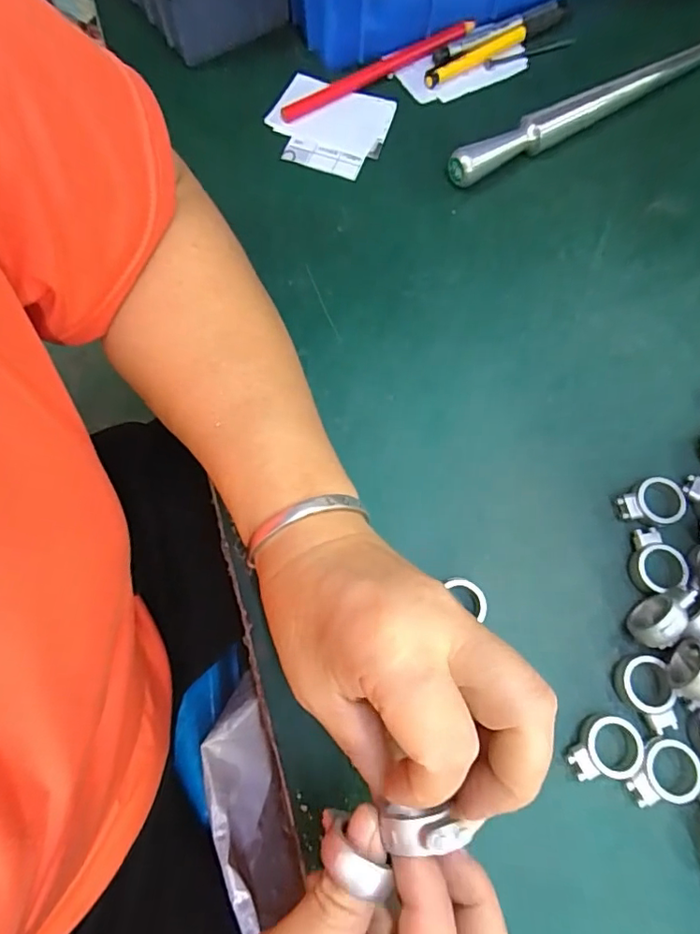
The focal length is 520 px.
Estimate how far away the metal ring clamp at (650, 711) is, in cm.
24.8
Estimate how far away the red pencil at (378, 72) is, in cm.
37.1
